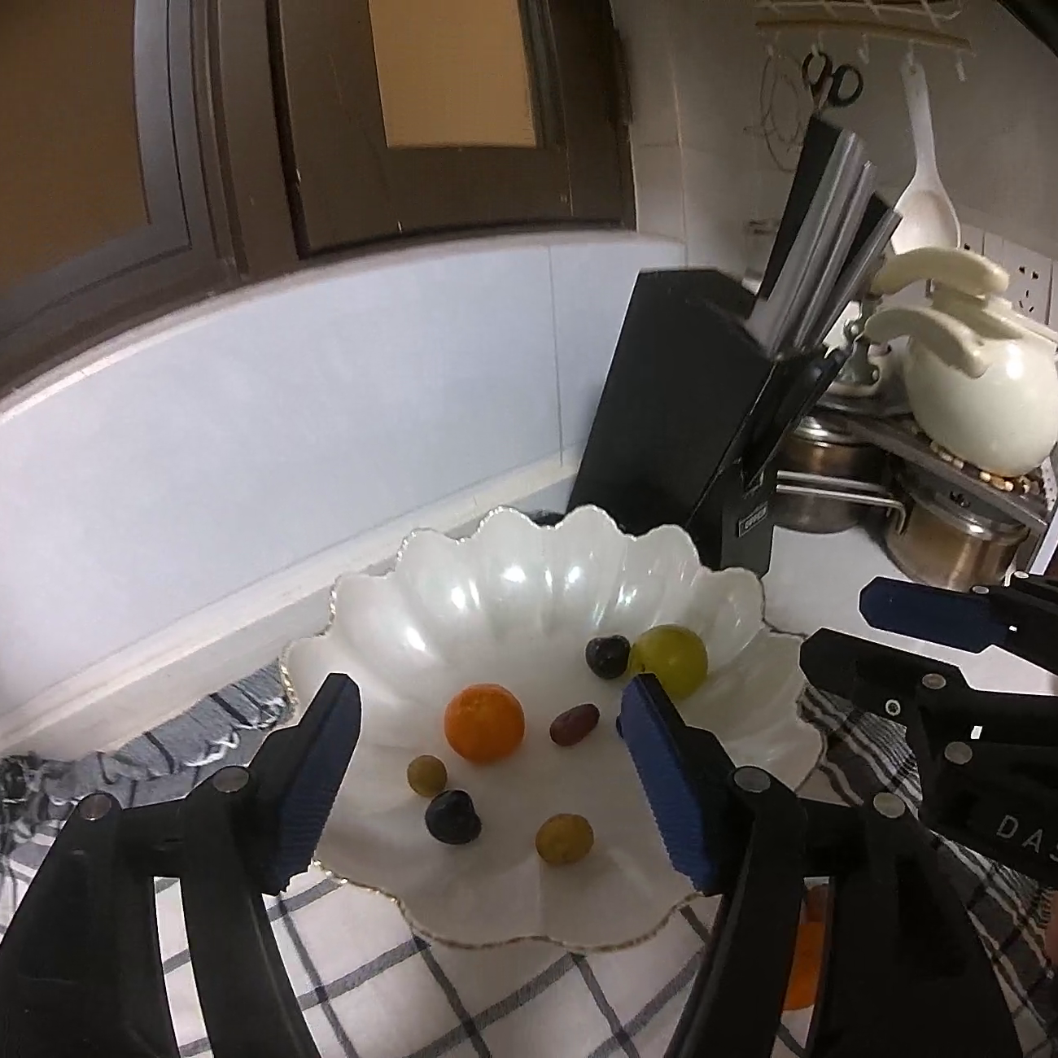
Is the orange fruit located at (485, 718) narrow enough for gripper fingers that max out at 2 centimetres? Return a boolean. False
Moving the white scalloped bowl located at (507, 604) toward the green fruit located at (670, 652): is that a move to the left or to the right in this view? Right.
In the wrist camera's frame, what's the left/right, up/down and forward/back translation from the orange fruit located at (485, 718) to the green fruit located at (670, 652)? 10.3 centimetres right, 3.2 centimetres up, 0.9 centimetres forward.
